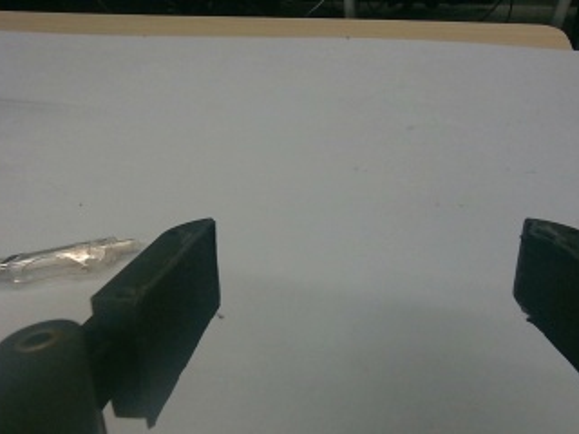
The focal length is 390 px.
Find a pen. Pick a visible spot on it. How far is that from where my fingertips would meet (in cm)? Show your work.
Where the fingertips would meet: pixel (361, 239), depth ≈ 11.2 cm
Pen: pixel (38, 263), depth ≈ 19.2 cm
Ahead = object depth - fingertip depth = 19.2 - 11.2 = 8.0 cm
Right of the fingertips ≈ -15.2 cm
Down from the fingertips ≈ 1.6 cm
Distance = √(ahead² + right² + down²) = √(8.0² + (-15.2)² + 1.6²) = 17.3 cm
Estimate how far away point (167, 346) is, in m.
0.07
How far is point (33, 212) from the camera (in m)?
0.23
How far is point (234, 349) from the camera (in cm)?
16.4
